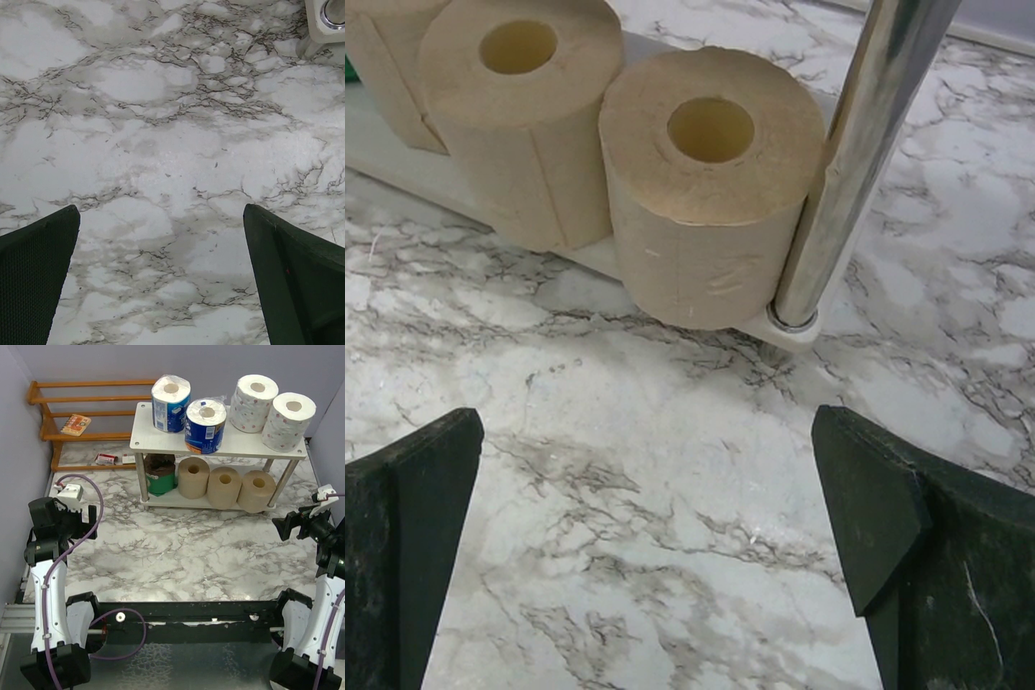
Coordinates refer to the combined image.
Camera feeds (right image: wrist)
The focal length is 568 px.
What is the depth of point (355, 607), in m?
0.09
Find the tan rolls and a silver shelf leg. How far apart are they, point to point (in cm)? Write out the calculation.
Tan rolls: pixel (706, 178), depth ≈ 25.6 cm
Silver shelf leg: pixel (857, 158), depth ≈ 21.0 cm
Difference in the image plane ≈ 5.4 cm
Depth difference = 25.6 - 21.0 = 4.6 cm
Total distance = √(difference in the image plane² + depth difference²) = √(5.4² + 4.6²) = 7.1 cm
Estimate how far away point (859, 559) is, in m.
0.12
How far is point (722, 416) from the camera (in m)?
0.39
